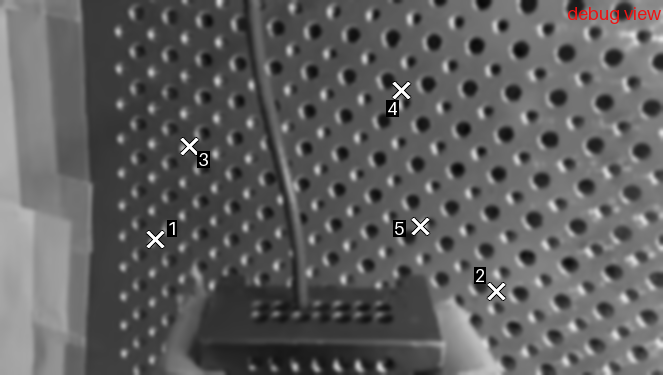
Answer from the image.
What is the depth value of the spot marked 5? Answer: about 35.2 cm
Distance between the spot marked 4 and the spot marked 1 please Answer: about 17.5 cm
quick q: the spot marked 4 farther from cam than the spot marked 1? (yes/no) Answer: no
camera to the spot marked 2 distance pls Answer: about 34.9 cm
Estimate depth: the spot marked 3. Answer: about 38.2 cm
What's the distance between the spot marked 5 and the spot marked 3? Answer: about 13.9 cm
